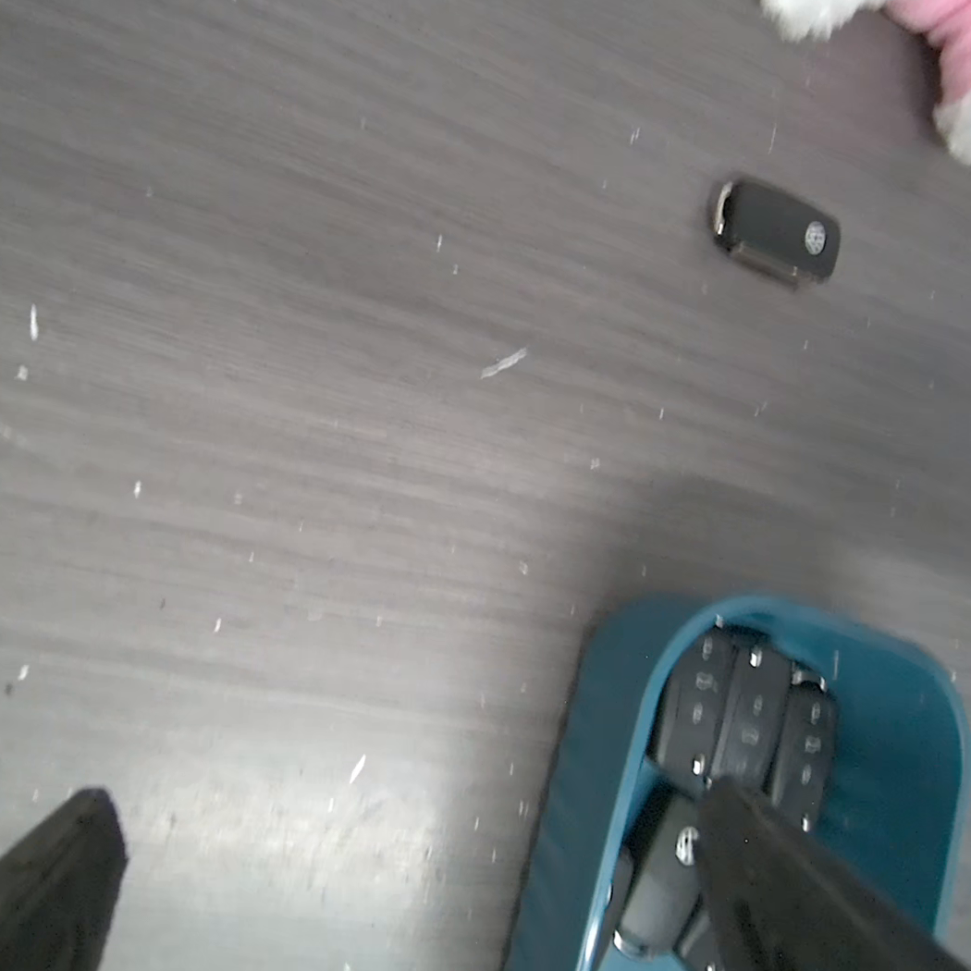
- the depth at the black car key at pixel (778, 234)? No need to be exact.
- Around 30 cm.
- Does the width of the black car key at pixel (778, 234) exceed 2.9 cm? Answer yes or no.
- Yes.
